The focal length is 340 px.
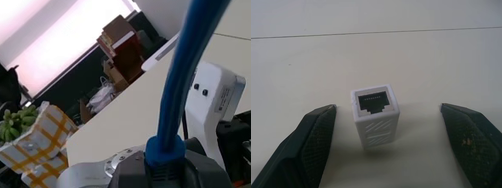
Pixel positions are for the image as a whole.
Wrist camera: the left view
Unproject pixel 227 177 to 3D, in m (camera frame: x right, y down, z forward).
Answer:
(0.024, 0.019, 0.076)

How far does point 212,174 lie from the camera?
0.076m

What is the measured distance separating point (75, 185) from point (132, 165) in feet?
0.641

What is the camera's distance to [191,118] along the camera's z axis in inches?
11.42

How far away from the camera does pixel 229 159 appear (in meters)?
0.295

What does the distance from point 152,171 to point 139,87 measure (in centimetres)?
67.6

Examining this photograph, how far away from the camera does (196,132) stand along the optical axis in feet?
0.937

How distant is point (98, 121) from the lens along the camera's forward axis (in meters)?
0.780

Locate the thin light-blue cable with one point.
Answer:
[201,30]

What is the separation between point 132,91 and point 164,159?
0.683 metres

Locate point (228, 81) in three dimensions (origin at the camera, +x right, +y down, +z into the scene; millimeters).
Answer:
(80, -9, 261)

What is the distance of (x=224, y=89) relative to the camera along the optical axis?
26.2cm

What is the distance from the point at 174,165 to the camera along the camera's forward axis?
88 mm

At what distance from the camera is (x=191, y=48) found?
64mm

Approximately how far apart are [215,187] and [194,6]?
0.124ft
